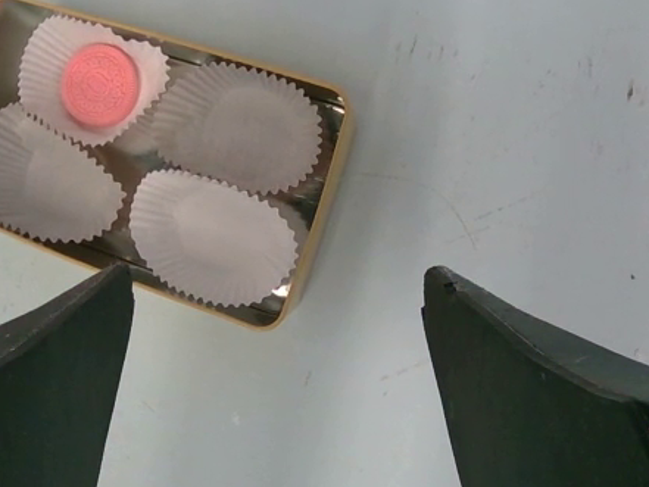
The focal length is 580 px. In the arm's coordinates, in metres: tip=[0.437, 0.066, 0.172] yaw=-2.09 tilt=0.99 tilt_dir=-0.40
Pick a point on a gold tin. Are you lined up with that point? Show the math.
Gold tin: pixel (13, 16)
Going straight down, the gripper lands at: (332, 269)
Error right in the picture: about -0.156 m
Error up in the picture: about 0.131 m
Picture right, in the arm's axes = (cos(yaw), sin(yaw)) = (cos(-2.09), sin(-2.09)) = (-0.496, -0.868)
Picture up, in the arm's axes = (-sin(yaw), cos(yaw)) = (0.868, -0.496)
Move = error right * picture right + error up * picture up = -0.156 * (-0.496, -0.868) + 0.131 * (0.868, -0.496) = (0.191, 0.070) m
Goal = tip + move = (0.437, 0.066) + (0.191, 0.070) = (0.628, 0.136) m
Length of the move = sqrt(0.191^2 + 0.070^2) = 0.203 m
Lined up (within 0.02 m)? 0.203 >= 0.02, so no
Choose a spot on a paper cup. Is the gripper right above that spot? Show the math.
Paper cup: pixel (209, 239)
Going straight down, the gripper lands at: (332, 269)
Error right in the picture: about -0.059 m
Error up in the picture: about 0.016 m
Picture right, in the arm's axes = (cos(yaw), sin(yaw)) = (cos(-2.09), sin(-2.09)) = (-0.496, -0.868)
Picture up, in the arm's axes = (-sin(yaw), cos(yaw)) = (0.868, -0.496)
Move = error right * picture right + error up * picture up = -0.059 * (-0.496, -0.868) + 0.016 * (0.868, -0.496) = (0.043, 0.043) m
Goal = tip + move = (0.437, 0.066) + (0.043, 0.043) = (0.480, 0.109) m
Length of the move = sqrt(0.043^2 + 0.043^2) = 0.061 m
Lined up (within 0.02 m)? 0.061 >= 0.02, so no
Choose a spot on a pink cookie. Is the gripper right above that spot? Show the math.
Pink cookie: pixel (99, 80)
Going straight down, the gripper lands at: (332, 269)
Error right in the picture: about -0.118 m
Error up in the picture: about 0.100 m
Picture right, in the arm's axes = (cos(yaw), sin(yaw)) = (cos(-2.09), sin(-2.09)) = (-0.496, -0.868)
Picture up, in the arm's axes = (-sin(yaw), cos(yaw)) = (0.868, -0.496)
Move = error right * picture right + error up * picture up = -0.118 * (-0.496, -0.868) + 0.100 * (0.868, -0.496) = (0.145, 0.053) m
Goal = tip + move = (0.437, 0.066) + (0.145, 0.053) = (0.582, 0.119) m
Length of the move = sqrt(0.145^2 + 0.053^2) = 0.154 m
Lined up (within 0.02 m)? 0.154 >= 0.02, so no
